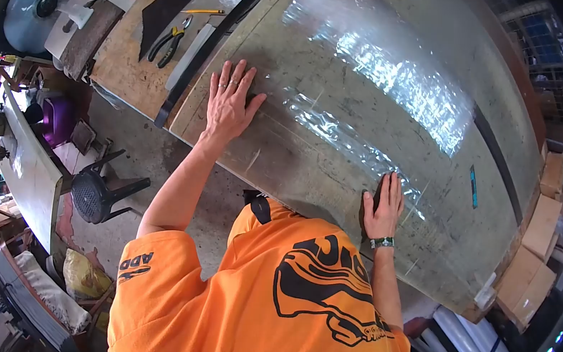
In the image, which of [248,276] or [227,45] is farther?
[227,45]

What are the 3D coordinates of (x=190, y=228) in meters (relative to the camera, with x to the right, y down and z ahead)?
(-0.599, 0.353, 1.352)

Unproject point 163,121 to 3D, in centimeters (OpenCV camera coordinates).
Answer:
(-28.2, -13.5, 46.7)

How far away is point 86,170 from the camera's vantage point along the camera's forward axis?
33.79 inches

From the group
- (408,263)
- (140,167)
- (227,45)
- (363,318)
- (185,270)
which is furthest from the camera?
(140,167)

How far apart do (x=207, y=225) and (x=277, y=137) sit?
1118mm

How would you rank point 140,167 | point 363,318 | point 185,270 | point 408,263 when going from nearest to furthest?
point 363,318 → point 185,270 → point 408,263 → point 140,167

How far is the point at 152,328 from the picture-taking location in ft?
0.44

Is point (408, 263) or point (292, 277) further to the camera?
point (408, 263)

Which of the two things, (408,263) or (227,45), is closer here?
(227,45)

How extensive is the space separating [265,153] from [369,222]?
0.937 ft

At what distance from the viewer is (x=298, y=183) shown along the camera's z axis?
1.655 feet

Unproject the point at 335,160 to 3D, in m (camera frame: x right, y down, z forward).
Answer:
(0.124, -0.035, 0.500)

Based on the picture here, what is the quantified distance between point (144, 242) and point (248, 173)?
27.6cm

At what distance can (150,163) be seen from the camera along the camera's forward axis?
127.9cm

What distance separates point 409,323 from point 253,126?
8.177ft

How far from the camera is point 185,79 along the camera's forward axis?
456 millimetres

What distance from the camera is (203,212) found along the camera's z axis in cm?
136.9

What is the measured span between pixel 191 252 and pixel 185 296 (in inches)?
4.07

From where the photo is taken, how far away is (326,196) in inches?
20.26

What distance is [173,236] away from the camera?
11.69 inches

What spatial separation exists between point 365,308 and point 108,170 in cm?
175.0

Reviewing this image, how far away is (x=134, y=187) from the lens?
1150mm
